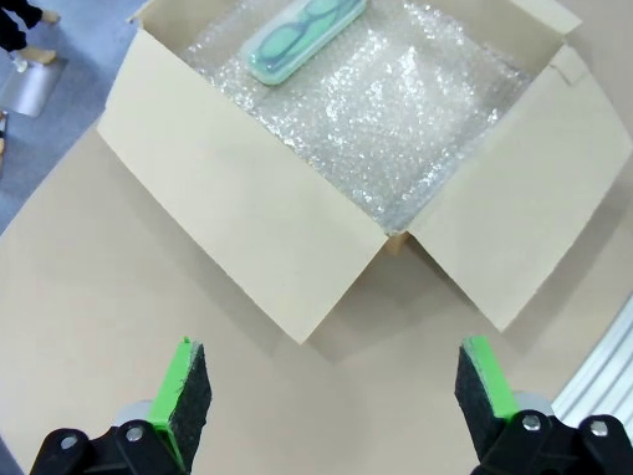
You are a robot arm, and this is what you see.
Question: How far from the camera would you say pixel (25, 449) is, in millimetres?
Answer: 437

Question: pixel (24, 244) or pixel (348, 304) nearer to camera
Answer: pixel (348, 304)

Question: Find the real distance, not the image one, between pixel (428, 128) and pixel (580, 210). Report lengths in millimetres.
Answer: 173

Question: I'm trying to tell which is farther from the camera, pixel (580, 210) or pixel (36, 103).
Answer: pixel (36, 103)

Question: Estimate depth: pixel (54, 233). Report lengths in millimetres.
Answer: 489

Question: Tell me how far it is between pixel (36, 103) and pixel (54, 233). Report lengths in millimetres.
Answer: 1607

